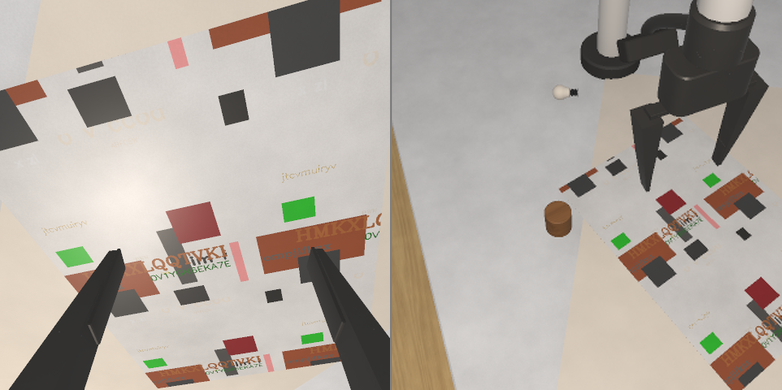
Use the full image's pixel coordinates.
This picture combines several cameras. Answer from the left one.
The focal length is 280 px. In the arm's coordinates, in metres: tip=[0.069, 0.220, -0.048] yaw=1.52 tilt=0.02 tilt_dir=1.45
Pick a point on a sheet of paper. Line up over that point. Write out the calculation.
Sheet of paper: at (208, 180)
Spot straight below the gripper: (213, 211)
Offset right in the picture ≈ -0.003 m
Offset up in the picture ≈ 0.021 m
Picture right, in the arm's axes = (cos(yaw), sin(yaw)) = (cos(1.52), sin(1.52)) = (0.051, 0.999)
Picture up, in the arm's axes = (-sin(yaw), cos(yaw)) = (-0.999, 0.051)
Move = offset right × picture right + offset up × picture up = -0.003 × (0.051, 0.999) + 0.021 × (-0.999, 0.051) = (-0.021, -0.002) m
New position = tip + move = (0.069, 0.220) + (-0.021, -0.002) = (0.048, 0.218) m
Distance to move = √((-0.021)² + (-0.002)²) = 0.021 m
Already lined up (within 0.02 m)? 0.021 ≥ 0.02, so no
